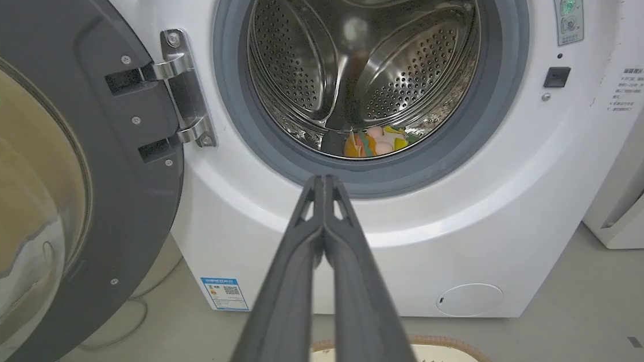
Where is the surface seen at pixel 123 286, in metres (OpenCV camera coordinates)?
(-0.241, 0.128, 0.345)

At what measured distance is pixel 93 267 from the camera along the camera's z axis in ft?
1.015

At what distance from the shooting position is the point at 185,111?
1.125ft

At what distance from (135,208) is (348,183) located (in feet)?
0.847

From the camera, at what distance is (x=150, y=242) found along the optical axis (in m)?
0.342

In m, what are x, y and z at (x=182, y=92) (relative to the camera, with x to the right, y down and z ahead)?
(-0.165, -0.105, 0.329)

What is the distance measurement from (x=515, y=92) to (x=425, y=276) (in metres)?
0.314

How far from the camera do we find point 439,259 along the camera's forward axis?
44.0 cm

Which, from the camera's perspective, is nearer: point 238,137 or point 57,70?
point 57,70

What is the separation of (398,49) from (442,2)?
0.425ft

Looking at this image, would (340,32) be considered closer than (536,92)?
No

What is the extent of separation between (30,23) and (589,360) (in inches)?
34.64

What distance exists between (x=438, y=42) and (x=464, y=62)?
0.077 meters

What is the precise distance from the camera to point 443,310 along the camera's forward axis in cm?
53.0

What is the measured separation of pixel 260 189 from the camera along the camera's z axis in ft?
1.361

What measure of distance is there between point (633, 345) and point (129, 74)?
909mm

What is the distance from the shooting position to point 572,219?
14.61 inches

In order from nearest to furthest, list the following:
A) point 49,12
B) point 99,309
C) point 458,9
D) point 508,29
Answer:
1. point 49,12
2. point 508,29
3. point 99,309
4. point 458,9

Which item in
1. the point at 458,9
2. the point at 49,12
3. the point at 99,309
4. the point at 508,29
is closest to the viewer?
the point at 49,12

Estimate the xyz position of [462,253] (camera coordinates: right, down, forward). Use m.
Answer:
(0.215, 0.111, 0.427)

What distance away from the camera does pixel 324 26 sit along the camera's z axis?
24.42 inches

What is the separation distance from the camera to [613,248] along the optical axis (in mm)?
645

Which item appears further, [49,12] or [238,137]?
[238,137]
